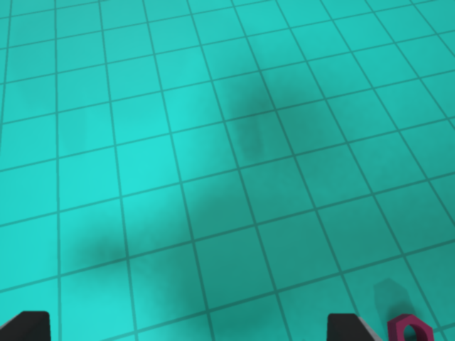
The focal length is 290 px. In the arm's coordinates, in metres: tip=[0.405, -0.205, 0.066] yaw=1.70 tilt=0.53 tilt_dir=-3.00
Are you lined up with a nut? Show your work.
Nut: at (415, 323)
Where the gripper would land: (202, 324)
Error right in the image ≈ 0.097 m
Error up in the image ≈ 0.002 m
Image right, in the arm's axes = (cos(yaw), sin(yaw)) = (cos(1.70), sin(1.70)) = (-0.129, 0.992)
Image up, in the arm's axes = (-sin(yaw), cos(yaw)) = (-0.992, -0.129)
Move = error right * image right + error up * image up = 0.097 * (-0.129, 0.992) + 0.002 * (-0.992, -0.129) = (-0.014, 0.096) m
New position = tip + move = (0.405, -0.205) + (-0.014, 0.096) = (0.391, -0.109) m
Distance to move = sqrt((-0.014)^2 + 0.096^2) = 0.097 m
Lined up (within 0.02 m)? 0.097 >= 0.02, so no
